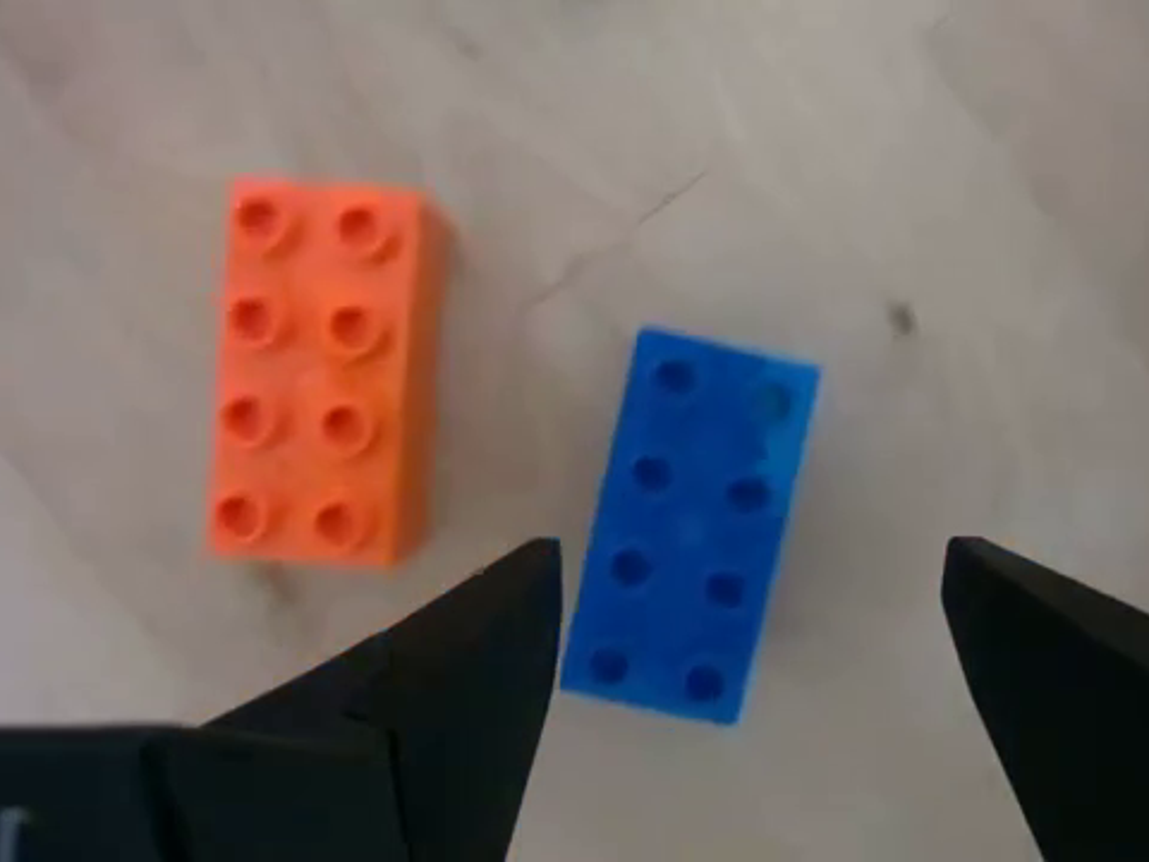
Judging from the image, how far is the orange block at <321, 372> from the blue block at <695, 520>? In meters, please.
0.063 metres or so.

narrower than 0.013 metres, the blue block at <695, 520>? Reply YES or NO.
NO.

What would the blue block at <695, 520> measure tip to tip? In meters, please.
Probably 0.058 metres.

